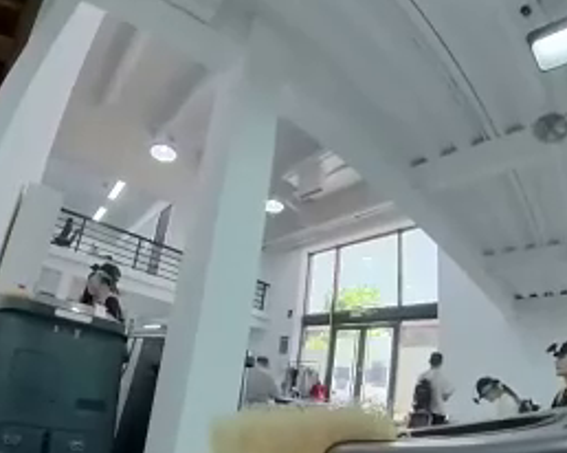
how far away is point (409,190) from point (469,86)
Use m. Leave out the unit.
0.85
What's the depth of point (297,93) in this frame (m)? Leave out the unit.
1.84
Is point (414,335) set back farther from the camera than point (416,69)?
Yes
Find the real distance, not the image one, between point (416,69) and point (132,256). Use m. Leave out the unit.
5.63
